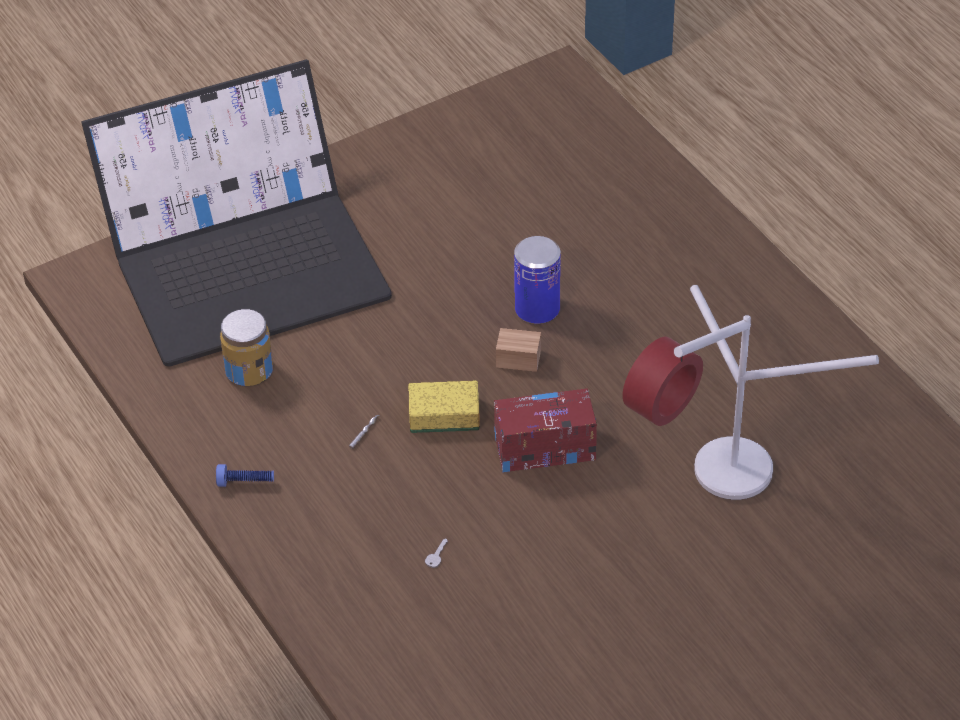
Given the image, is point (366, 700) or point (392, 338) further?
point (392, 338)

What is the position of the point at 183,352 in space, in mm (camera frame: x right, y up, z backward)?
(-428, 11, -3498)

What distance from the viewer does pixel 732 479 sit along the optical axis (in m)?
3.312

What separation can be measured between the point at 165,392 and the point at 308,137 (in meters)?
0.480

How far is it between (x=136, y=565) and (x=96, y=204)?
0.967 m

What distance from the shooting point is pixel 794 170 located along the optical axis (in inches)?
198.22

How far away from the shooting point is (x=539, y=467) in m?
3.350

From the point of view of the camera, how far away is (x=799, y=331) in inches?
138.63

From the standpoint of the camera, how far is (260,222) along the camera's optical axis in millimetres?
3682

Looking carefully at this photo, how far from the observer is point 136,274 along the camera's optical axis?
3610mm

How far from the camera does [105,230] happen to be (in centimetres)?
494.7

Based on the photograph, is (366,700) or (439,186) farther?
(439,186)

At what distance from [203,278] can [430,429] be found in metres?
0.454

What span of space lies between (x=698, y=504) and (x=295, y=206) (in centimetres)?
82.8

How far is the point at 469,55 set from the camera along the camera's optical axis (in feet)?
17.417

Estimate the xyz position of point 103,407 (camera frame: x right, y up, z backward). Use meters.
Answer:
(-0.717, -0.090, -4.612)

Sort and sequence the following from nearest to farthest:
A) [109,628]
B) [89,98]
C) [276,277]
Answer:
[276,277] → [109,628] → [89,98]
